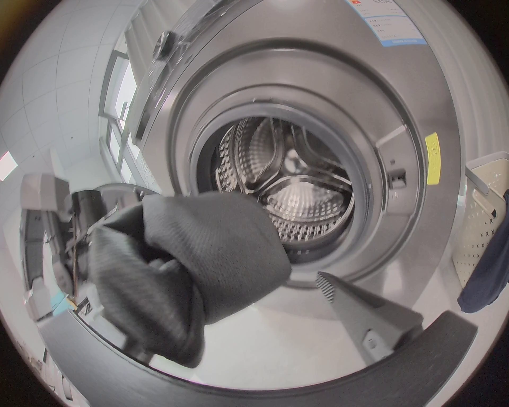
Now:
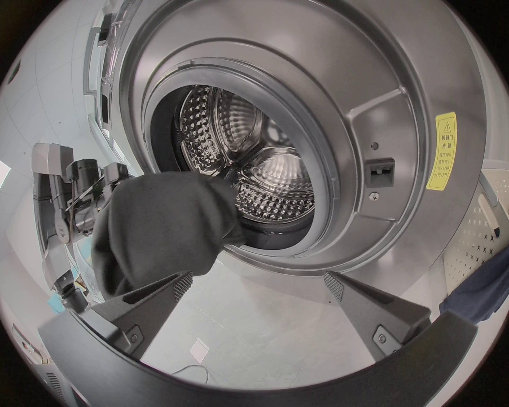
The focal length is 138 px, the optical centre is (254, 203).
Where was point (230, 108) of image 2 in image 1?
[251, 141]
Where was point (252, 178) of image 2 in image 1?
[267, 207]
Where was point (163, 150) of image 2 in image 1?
[203, 170]
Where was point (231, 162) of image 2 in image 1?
[248, 192]
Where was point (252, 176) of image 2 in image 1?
[268, 206]
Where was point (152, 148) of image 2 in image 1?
[197, 166]
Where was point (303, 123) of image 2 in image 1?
[350, 150]
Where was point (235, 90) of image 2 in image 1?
[306, 124]
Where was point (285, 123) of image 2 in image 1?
[339, 149]
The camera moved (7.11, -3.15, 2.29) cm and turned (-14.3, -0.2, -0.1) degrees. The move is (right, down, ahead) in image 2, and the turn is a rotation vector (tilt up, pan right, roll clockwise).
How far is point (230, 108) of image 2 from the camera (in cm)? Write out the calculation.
In image 1: (251, 141)
Lens distortion: too large to triangulate
Estimated depth: about 40.1 cm
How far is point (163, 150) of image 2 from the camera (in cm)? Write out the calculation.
In image 1: (203, 170)
Lens distortion: too large to triangulate
Estimated depth: about 22.5 cm
